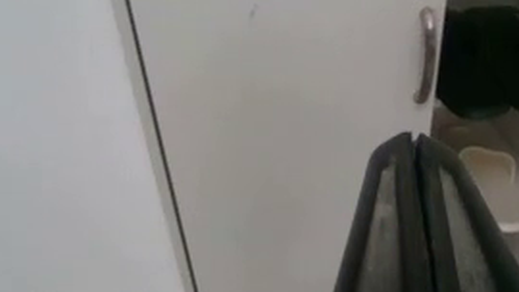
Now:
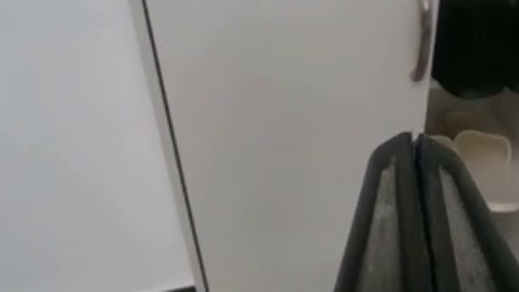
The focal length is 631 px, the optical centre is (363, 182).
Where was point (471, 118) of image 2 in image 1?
[475, 133]
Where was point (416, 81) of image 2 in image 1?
[419, 103]
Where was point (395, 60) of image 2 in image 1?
[397, 81]
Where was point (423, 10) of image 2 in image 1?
[427, 30]
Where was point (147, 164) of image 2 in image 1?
[141, 181]
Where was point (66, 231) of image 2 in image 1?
[59, 250]
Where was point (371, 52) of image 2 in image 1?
[373, 74]
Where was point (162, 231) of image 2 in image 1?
[158, 249]
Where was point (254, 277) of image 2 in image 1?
out of view
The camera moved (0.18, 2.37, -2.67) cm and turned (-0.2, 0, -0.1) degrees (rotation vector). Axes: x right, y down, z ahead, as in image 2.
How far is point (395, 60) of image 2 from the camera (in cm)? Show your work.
Same point in image 1: (397, 81)
Lens distortion: small
With the camera's turn undone = (397, 81) rotated by (0.2, 0, 0.1) degrees = (397, 79)
Disparity in y = 79 − 60 = 19 px
Pixels from centre = 79 − 182 = -103 px
Depth = (focal length × move down − pixels from centre × move ahead) / disparity = (631 × 2.37 − (-103) × (-2.67)) / 19 = (1495.47 − 275.01) / 19 = 1220.46 / 19 = 64.2 cm
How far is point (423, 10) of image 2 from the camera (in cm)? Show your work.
Same point in image 1: (427, 30)
Lens distortion: small
With the camera's turn undone = (427, 30) rotated by (0.2, 0, 0.1) degrees = (427, 28)
Disparity in y = 28 − 10 = 18 px
Pixels from centre = 28 − 182 = -154 px
Depth = (focal length × move down − pixels from centre × move ahead) / disparity = (631 × 2.37 − (-154) × (-2.67)) / 18 = (1495.47 − 411.18) / 18 = 1084.29 / 18 = 60.2 cm
